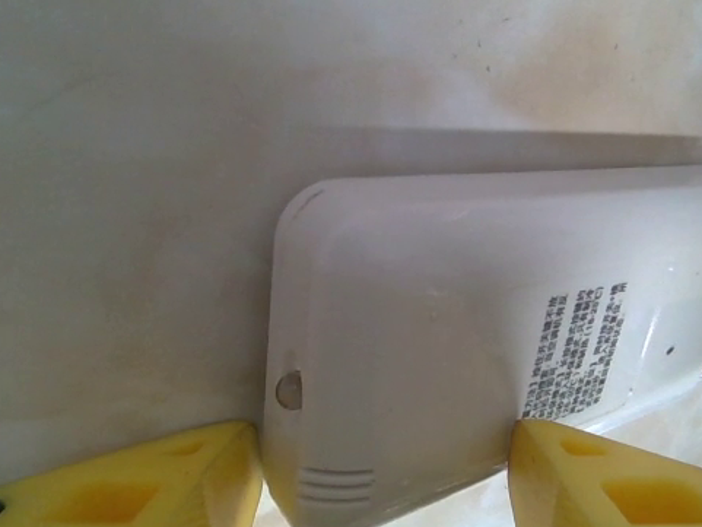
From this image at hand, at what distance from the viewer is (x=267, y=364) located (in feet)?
0.270

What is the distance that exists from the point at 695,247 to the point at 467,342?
0.052 m

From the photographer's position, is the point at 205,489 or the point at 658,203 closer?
the point at 205,489

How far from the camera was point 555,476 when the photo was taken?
2.86 inches

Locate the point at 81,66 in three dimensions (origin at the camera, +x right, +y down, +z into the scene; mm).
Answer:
(-29, -21, 61)

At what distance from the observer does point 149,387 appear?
3.20 inches

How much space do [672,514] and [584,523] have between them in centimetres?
1.6

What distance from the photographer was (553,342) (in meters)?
0.091

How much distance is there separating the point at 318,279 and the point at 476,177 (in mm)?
30

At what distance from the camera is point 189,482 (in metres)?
0.070

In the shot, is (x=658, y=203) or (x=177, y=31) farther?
(x=658, y=203)

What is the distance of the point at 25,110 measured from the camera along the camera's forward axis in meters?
0.061

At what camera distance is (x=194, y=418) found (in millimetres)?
87

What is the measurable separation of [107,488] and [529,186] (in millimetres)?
69

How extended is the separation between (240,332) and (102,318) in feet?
0.061

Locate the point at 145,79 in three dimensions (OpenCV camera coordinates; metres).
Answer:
(-0.023, -0.021, 0.065)

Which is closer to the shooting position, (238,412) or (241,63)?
(241,63)

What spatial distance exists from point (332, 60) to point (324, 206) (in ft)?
0.063

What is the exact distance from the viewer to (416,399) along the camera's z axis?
81 millimetres

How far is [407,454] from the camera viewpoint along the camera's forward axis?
8.4 centimetres

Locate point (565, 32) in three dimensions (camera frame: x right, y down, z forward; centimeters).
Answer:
(3.5, -3.7, 8.9)
